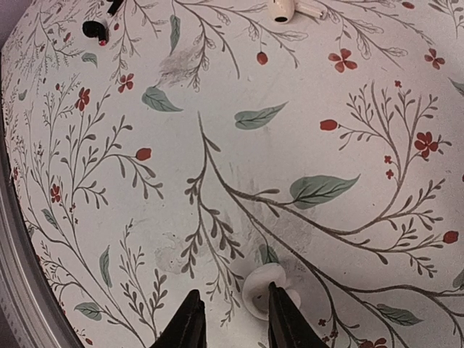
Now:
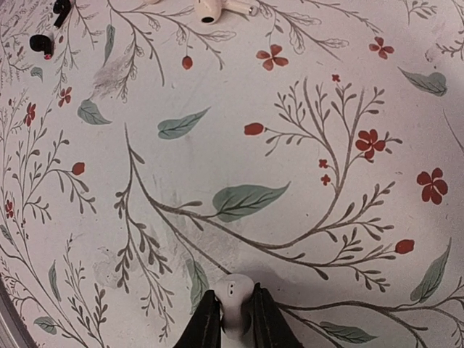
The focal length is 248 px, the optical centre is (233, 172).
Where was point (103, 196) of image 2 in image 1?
[172, 182]
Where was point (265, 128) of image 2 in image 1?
[339, 125]
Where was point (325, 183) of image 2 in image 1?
[389, 177]
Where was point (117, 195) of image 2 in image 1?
[188, 181]
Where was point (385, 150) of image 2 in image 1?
[438, 151]
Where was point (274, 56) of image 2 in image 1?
[344, 59]
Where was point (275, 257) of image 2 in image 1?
[343, 242]
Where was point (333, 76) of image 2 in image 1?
[396, 82]
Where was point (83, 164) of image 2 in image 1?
[149, 149]
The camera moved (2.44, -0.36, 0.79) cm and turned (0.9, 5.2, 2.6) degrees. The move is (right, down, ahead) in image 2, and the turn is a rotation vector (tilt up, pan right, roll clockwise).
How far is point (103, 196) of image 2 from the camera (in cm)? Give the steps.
Same point in image 1: (172, 182)
Lens distortion: too large to triangulate
Estimated depth ≈ 11.7 cm
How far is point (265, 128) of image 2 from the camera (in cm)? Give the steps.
Same point in image 1: (339, 125)
Lens distortion: too large to triangulate
Estimated depth ≈ 10.2 cm
